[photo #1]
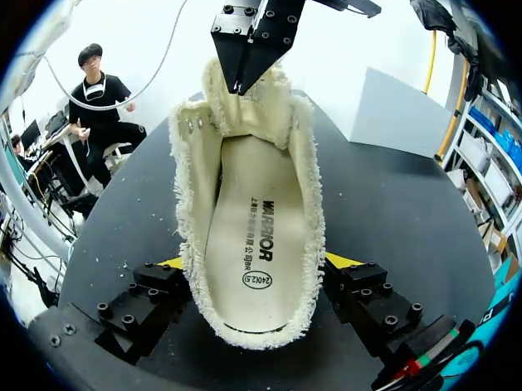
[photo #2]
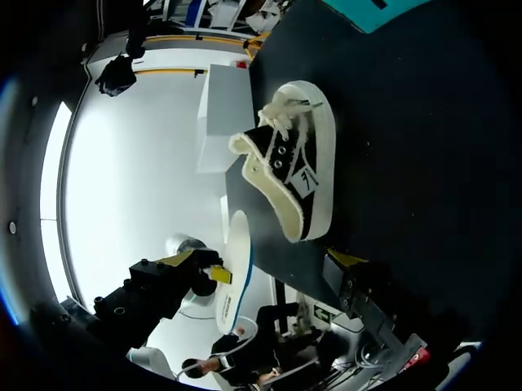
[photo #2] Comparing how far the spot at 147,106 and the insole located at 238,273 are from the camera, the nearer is the insole located at 238,273.
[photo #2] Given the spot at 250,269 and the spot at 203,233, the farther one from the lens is the spot at 203,233.
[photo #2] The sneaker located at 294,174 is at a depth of 211 mm.
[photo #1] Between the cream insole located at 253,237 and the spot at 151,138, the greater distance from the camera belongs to the spot at 151,138.
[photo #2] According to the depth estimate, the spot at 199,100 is 1592 mm from the camera.
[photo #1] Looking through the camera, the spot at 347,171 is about 206 mm away.
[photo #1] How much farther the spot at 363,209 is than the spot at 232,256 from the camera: 61 mm.
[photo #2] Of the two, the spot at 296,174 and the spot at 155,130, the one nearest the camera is the spot at 296,174.
